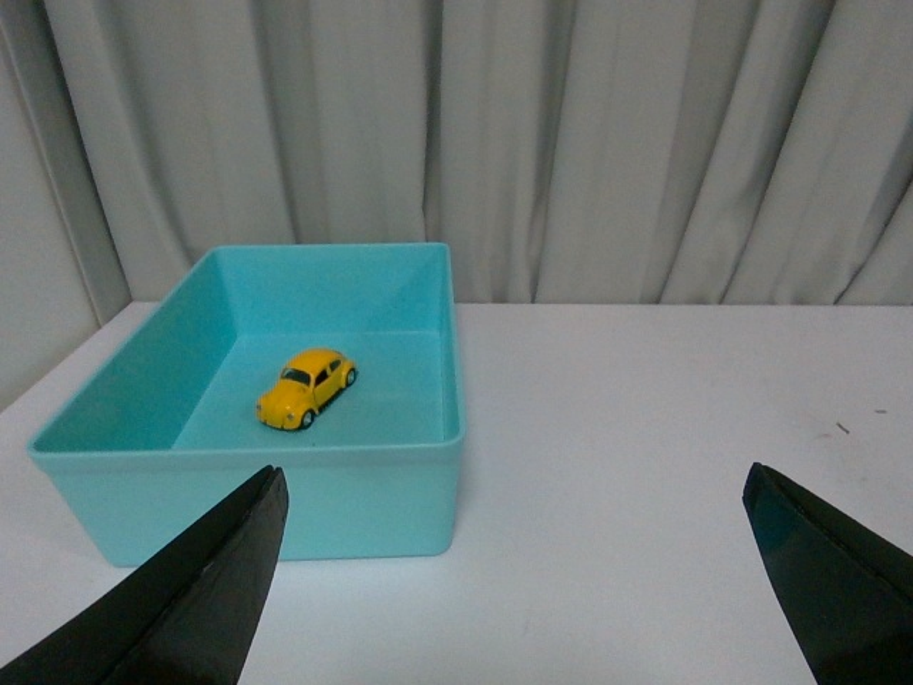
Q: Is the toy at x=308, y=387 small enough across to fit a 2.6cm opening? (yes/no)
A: No
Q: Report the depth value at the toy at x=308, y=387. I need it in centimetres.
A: 47.5cm
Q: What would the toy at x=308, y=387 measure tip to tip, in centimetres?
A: 9.0cm
